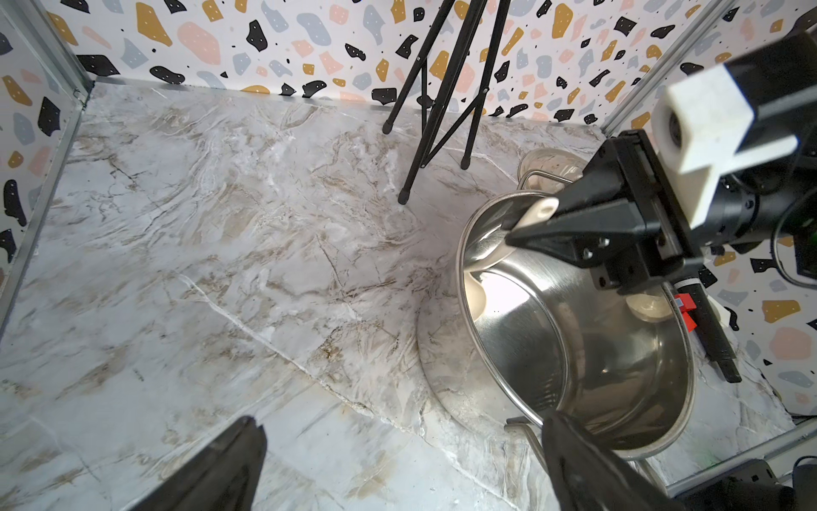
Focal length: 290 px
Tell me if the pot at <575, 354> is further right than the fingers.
Yep
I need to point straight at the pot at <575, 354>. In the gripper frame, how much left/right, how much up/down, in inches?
Shift 10.1 in right and 8.5 in down.
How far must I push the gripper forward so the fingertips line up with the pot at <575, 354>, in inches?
10.4 in along the approach axis.
